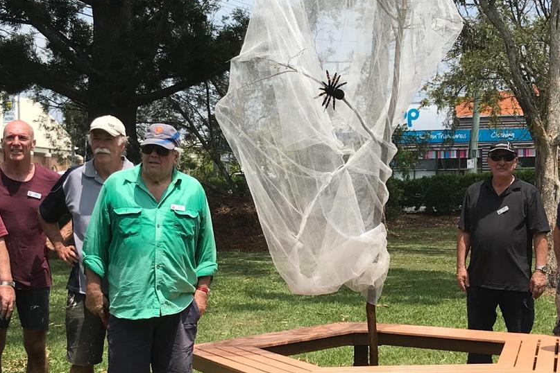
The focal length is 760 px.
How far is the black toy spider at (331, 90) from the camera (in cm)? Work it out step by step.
Opposite edges: (327, 70), (327, 109)
Real span ~ 20.2 cm
Span in pixels = 109 - 70 = 39 px
Depth = focal length * real span / span in pixels = 760 * 20.2 / 39 = 393.6 cm
